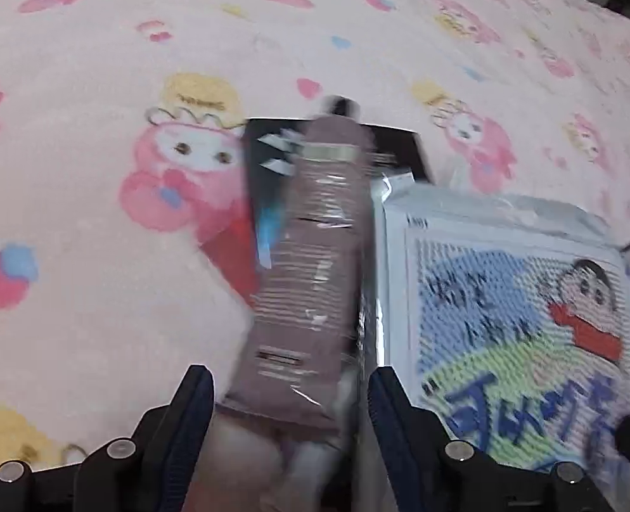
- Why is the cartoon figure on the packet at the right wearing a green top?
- The cartoon figure's top is red, not green.
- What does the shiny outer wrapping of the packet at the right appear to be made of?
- The wrapping appears to be made of thin, clear plastic.
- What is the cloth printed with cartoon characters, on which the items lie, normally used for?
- Covering a surface such as a bed
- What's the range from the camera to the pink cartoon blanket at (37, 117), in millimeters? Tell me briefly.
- That's 157 millimetres.
